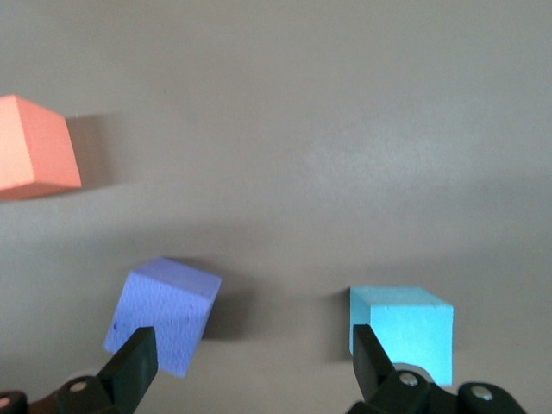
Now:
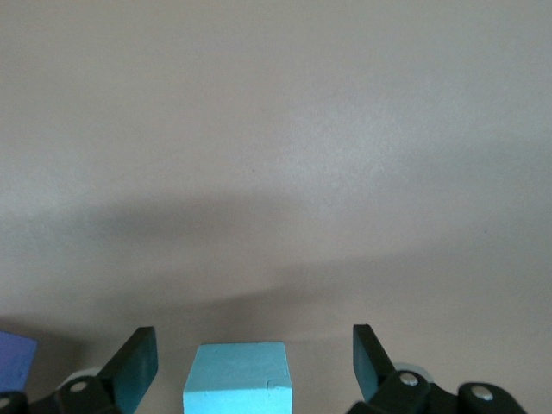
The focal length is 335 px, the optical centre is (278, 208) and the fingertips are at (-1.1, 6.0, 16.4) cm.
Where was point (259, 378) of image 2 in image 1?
[421, 301]
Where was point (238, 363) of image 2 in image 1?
[395, 295]
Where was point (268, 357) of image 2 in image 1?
[415, 293]
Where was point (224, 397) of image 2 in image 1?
[402, 311]
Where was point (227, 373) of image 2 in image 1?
[393, 299]
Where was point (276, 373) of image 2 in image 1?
[431, 299]
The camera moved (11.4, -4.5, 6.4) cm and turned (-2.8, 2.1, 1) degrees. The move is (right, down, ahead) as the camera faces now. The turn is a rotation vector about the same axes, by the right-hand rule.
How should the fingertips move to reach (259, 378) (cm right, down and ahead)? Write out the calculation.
In image 1: (421, 301)
Lens distortion: small
Without the rotation = (421, 301) rotated by (2.8, -2.1, -1) degrees = (407, 280)
Disparity in x = 407 - 259 = 148 px
Pixels from centre = 407 - 278 = 129 px
Depth = (focal length * move right - pixels from centre * move ahead) / disparity = (335 * 11.4 - 129 * 6.4) / 148 = (3819 - 825.6) / 148 = 2993.4 / 148 = 20.2 cm
Right of the camera = (x - centre x) * depth / focal length = (259 - 278) * 20.2 / 335 = -1.1 cm
Down from the camera = (y - centre y) * depth / focal length = (378 - 208) * 20.2 / 335 = 10.3 cm
From the fingertips = (right, down, depth) - fingertips = (-1.1, 10.3, 20.2) - (-1.1, 6.0, 16.4) = (0.0, 4.3, 3.8) cm
If I closed now, would that point be between the fingertips? no
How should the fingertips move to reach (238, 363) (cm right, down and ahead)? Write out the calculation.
In image 1: (395, 295)
Lens distortion: small
Without the rotation = (395, 295) rotated by (2.8, -2.1, -1) degrees = (381, 275)
Disparity in x = 381 - 238 = 143 px
Pixels from centre = 381 - 278 = 103 px
Depth = (focal length * move right - pixels from centre * move ahead) / disparity = (335 * 11.4 - 103 * 6.4) / 143 = (3819 - 659.2) / 143 = 3159.8 / 143 = 22.1 cm
Right of the camera = (x - centre x) * depth / focal length = (238 - 278) * 22.1 / 335 = -2.6 cm
Down from the camera = (y - centre y) * depth / focal length = (363 - 208) * 22.1 / 335 = 10.2 cm
From the fingertips = (right, down, depth) - fingertips = (-2.6, 10.2, 22.1) - (-1.1, 6.0, 16.4) = (-1.5, 4.2, 5.7) cm
If I closed now, would that point be between the fingertips? no
